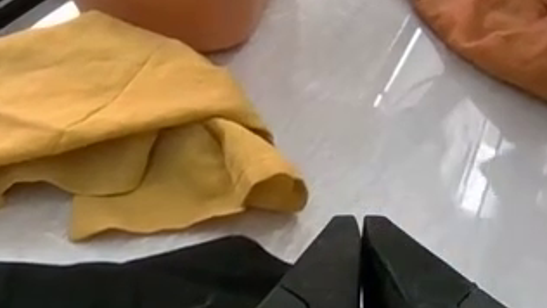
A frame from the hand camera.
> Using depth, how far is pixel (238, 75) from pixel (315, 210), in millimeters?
149 mm
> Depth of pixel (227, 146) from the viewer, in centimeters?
34.5 cm
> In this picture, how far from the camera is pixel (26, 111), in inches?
14.2 in
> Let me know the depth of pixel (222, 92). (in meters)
0.366 m
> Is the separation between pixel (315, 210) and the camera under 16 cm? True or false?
False
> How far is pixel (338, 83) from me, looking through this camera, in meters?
0.455 m
